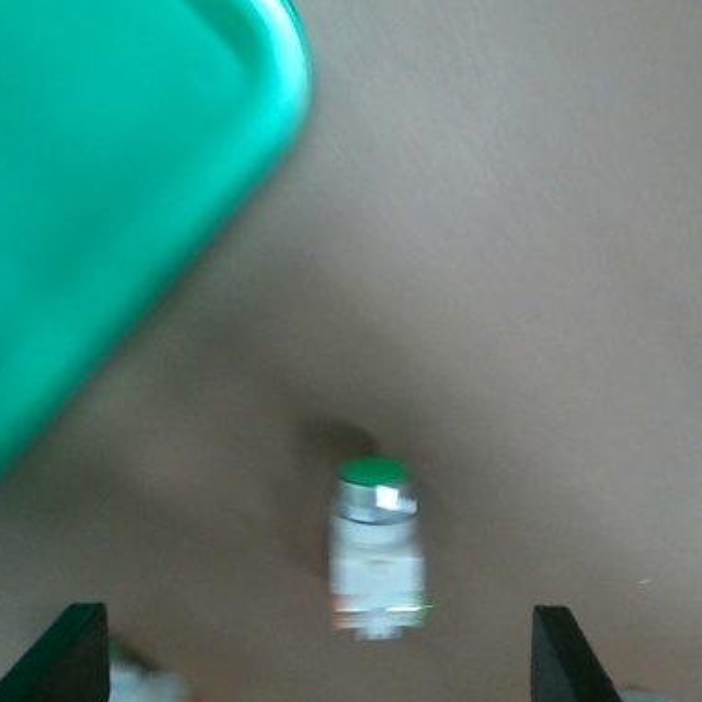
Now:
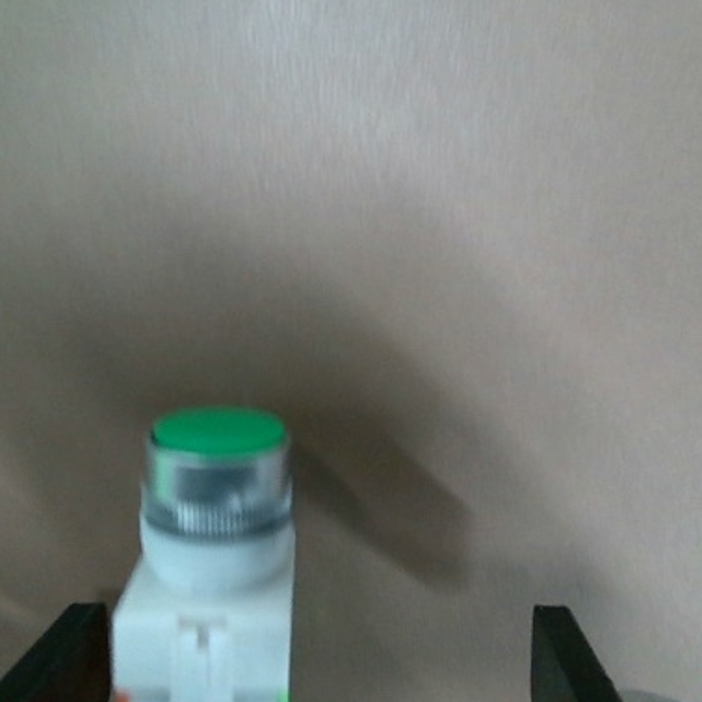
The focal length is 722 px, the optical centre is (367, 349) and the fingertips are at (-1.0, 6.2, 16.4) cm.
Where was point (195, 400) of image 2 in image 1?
[358, 439]
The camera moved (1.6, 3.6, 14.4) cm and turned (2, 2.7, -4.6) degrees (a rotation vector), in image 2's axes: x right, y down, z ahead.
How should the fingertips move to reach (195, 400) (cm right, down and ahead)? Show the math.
Same point in image 1: (358, 439)
Lens distortion: small
Corrected for the turn = (358, 439) rotated by (-2, -2.7, 4.6) degrees = (316, 463)
Disparity in x = 316 - 195 = 121 px
Pixels from centre = 316 - 367 = -51 px
Depth = (focal length × move right - pixels from centre × move ahead) / disparity = (722 × 1.6 - (-51) × 14.4) / 121 = (1155.2 - (-734.4)) / 121 = 1889.6 / 121 = 15.6 cm
Right of the camera = (x - centre x) × depth / focal length = (195 - 367) × 15.6 / 722 = -3.7 cm
Down from the camera = (y - centre y) × depth / focal length = (400 - 349) × 15.6 / 722 = 1.1 cm
Offset = (right, down, depth) - fingertips = (-3.7, 1.1, 15.6) - (-1.0, 6.2, 16.4) = (-2.7, -5.1, -0.8) cm
Would closing now pinch that exact spot? no
